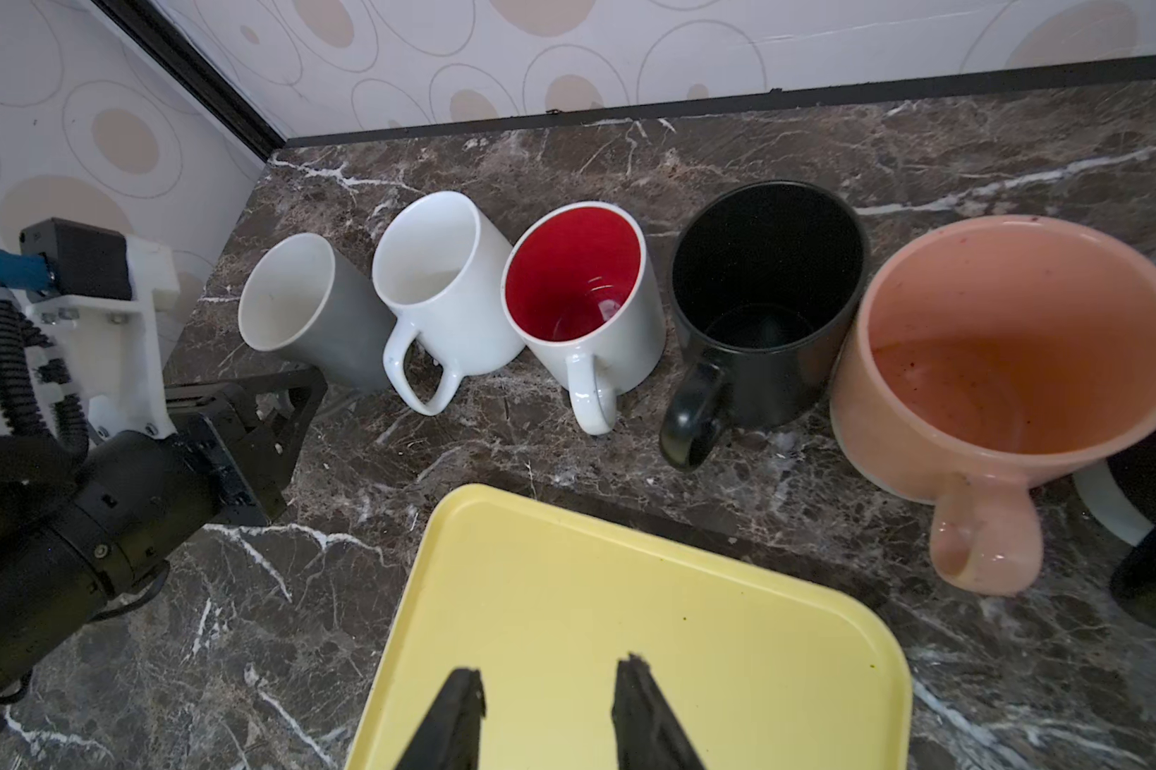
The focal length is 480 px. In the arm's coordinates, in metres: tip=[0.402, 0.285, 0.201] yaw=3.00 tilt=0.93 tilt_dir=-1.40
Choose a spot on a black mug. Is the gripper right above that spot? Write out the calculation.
Black mug: at (765, 293)
Going straight down, the gripper lands at: (673, 652)
Error right in the image ≈ 0.075 m
Error up in the image ≈ 0.177 m
Image right, in the arm's axes = (cos(yaw), sin(yaw)) = (cos(3.00), sin(3.00)) = (-0.990, 0.141)
Image up, in the arm's axes = (-sin(yaw), cos(yaw)) = (-0.141, -0.990)
Move = error right × image right + error up × image up = 0.075 × (-0.990, 0.141) + 0.177 × (-0.141, -0.990) = (-0.099, -0.165) m
New position = tip + move = (0.402, 0.285) + (-0.099, -0.165) = (0.303, 0.120) m
Length of the move = √((-0.099)² + (-0.165)²) = 0.192 m
Lined up (within 0.02 m)? 0.192 ≥ 0.02, so no
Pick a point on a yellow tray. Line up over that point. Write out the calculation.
Yellow tray: at (603, 586)
Going straight down, the gripper lands at: (673, 652)
Error right in the image ≈ -0.037 m
Error up in the image ≈ 0.032 m
Image right, in the arm's axes = (cos(yaw), sin(yaw)) = (cos(3.00), sin(3.00)) = (-0.990, 0.141)
Image up, in the arm's axes = (-sin(yaw), cos(yaw)) = (-0.141, -0.990)
Move = error right × image right + error up × image up = -0.037 × (-0.990, 0.141) + 0.032 × (-0.141, -0.990) = (0.032, -0.037) m
New position = tip + move = (0.402, 0.285) + (0.032, -0.037) = (0.434, 0.248) m
Length of the move = √(0.032² + (-0.037)²) = 0.049 m
Already lined up (within 0.02 m)? 0.049 ≥ 0.02, so no
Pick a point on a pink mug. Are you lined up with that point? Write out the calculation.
Pink mug: at (1014, 367)
Going straight down, the gripper lands at: (673, 652)
Error right in the image ≈ 0.172 m
Error up in the image ≈ 0.114 m
Image right, in the arm's axes = (cos(yaw), sin(yaw)) = (cos(3.00), sin(3.00)) = (-0.990, 0.141)
Image up, in the arm's axes = (-sin(yaw), cos(yaw)) = (-0.141, -0.990)
Move = error right × image right + error up × image up = 0.172 × (-0.990, 0.141) + 0.114 × (-0.141, -0.990) = (-0.186, -0.089) m
New position = tip + move = (0.402, 0.285) + (-0.186, -0.089) = (0.216, 0.196) m
Length of the move = √((-0.186)² + (-0.089)²) = 0.206 m
Lined up (within 0.02 m)? 0.206 ≥ 0.02, so no
